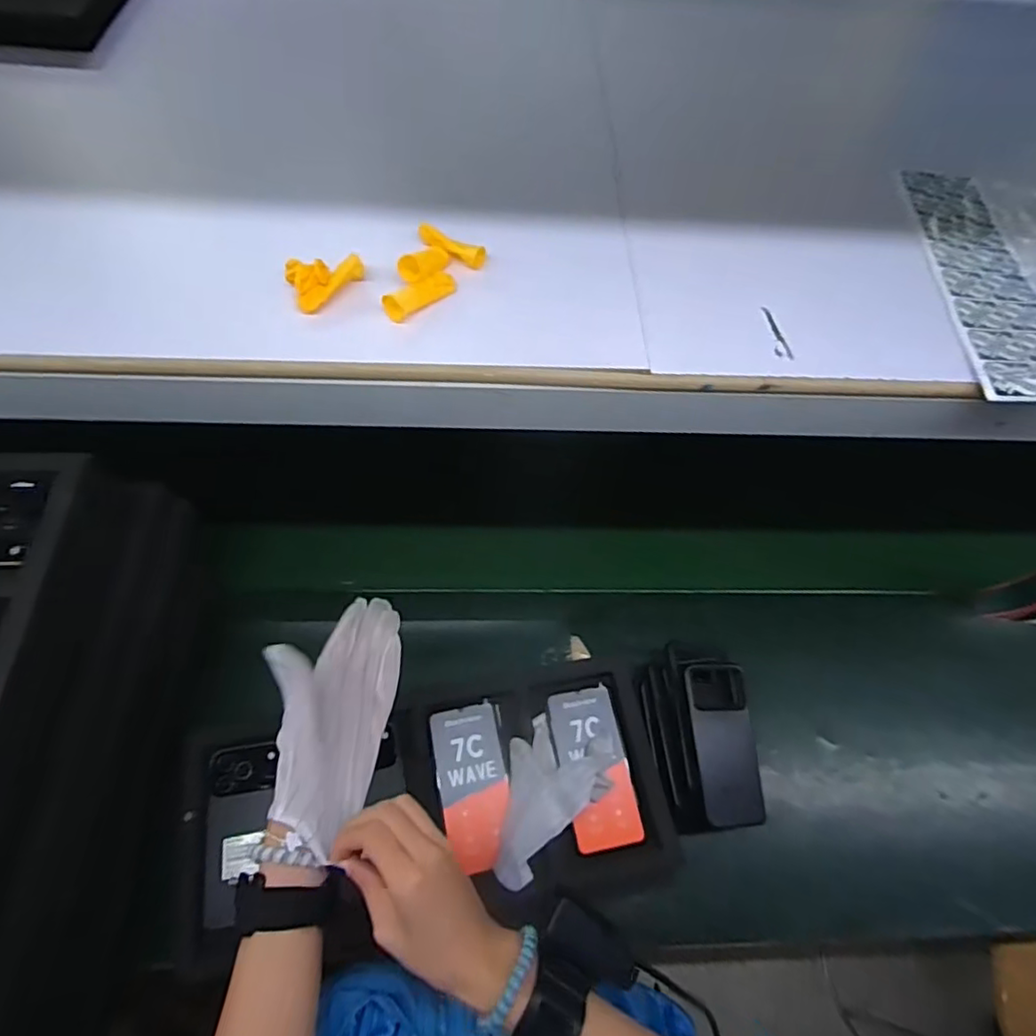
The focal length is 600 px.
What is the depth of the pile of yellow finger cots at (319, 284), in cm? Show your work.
Edge pixels: (284, 274), (365, 274)
Physical size ≈ 5.9 cm
Apparent size = 365 − 284 = 81 px
Distance from the camera = focal length × physical size ÷ apparent size = 600 × 5.9 ÷ 81 = 43.7 cm
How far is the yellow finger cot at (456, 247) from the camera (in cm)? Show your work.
Edge pixels: (418, 233), (486, 262)
Physical size ≈ 5.8 cm
Apparent size = √((486 − 418)² + (262 − 233)²) = 74 px
Distance from the camera = focal length × physical size ÷ apparent size = 600 × 5.8 ÷ 74 = 47.0 cm
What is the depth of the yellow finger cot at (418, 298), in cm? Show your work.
Edge pixels: (385, 312), (454, 280)
Physical size ≈ 5.7 cm
Apparent size = √((454 − 385)² + (312 − 280)²) = 76 px
Distance from the camera = focal length × physical size ÷ apparent size = 600 × 5.7 ÷ 76 = 45.0 cm
